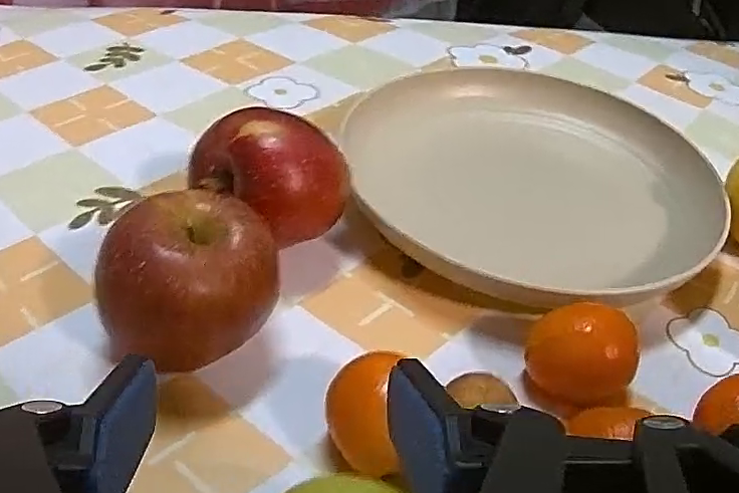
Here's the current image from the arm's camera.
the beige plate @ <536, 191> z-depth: 367 millimeters
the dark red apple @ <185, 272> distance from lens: 243 millimeters
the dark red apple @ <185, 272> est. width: 63 millimeters
